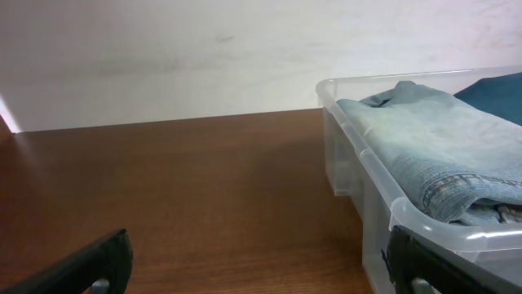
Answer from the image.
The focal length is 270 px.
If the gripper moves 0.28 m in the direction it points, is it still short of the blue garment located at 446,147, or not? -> Nope
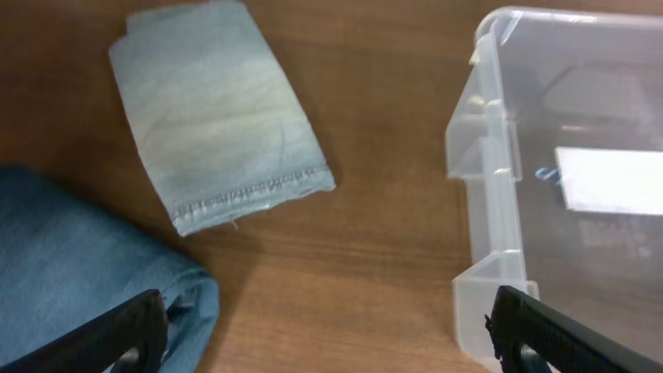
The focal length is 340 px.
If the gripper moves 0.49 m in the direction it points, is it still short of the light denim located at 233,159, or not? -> Nope
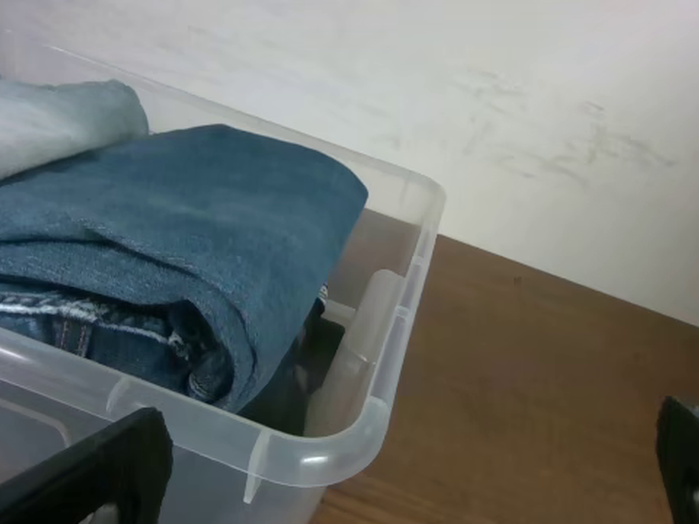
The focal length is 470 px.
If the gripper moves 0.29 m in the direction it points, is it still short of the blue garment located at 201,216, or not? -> Nope
